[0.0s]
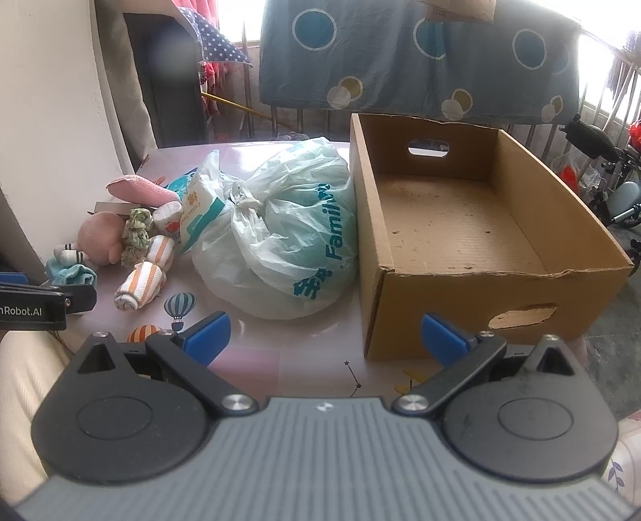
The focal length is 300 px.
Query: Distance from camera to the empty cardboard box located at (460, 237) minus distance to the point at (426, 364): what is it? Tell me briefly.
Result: Estimated 13.4 centimeters.
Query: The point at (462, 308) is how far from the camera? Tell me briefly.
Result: Close to 18.6 centimeters.
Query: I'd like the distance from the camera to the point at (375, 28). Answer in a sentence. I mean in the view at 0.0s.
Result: It's about 107.9 centimeters away.
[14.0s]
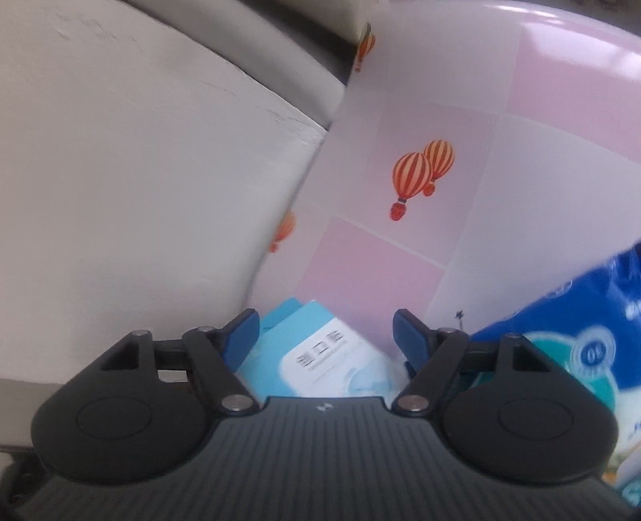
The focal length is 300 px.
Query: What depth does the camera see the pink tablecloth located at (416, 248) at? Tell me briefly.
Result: Maybe 16.4 centimeters.
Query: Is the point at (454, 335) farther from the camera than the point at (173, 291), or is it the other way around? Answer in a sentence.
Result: The point at (173, 291) is farther.
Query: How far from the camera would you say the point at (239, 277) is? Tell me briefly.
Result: Somewhere near 22.3 centimeters.
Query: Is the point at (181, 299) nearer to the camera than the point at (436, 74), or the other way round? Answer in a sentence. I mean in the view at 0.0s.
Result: The point at (181, 299) is closer to the camera.
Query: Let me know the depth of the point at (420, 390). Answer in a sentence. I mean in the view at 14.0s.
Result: The depth is 6.1 centimeters.
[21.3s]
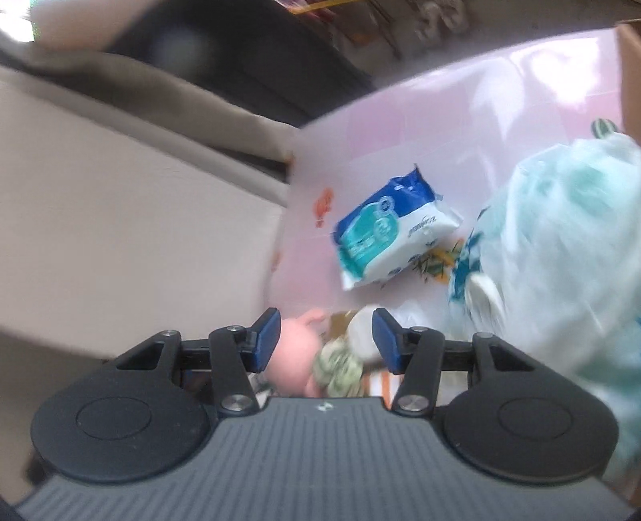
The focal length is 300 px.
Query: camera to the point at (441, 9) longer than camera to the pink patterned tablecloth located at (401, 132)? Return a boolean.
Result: true
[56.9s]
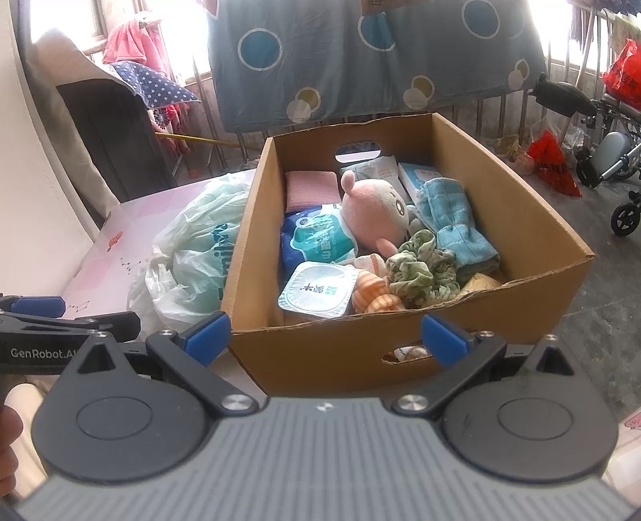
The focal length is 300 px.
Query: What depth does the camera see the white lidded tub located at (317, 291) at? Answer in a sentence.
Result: It's roughly 26.5 centimeters from the lens.
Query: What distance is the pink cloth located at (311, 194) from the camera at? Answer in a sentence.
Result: I'd say 43.2 centimeters.
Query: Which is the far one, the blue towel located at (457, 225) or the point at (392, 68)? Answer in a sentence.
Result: That would be the point at (392, 68).
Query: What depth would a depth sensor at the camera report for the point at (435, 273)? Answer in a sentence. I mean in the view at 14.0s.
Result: That's 15.5 centimeters.
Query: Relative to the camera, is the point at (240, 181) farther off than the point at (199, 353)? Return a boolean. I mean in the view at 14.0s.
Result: true
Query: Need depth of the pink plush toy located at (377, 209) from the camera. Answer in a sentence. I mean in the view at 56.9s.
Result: The camera is 32.1 centimeters from the pink plush toy located at (377, 209).
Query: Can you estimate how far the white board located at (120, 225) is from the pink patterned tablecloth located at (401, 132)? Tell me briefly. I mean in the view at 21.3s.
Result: Around 36.3 centimeters, point to point.
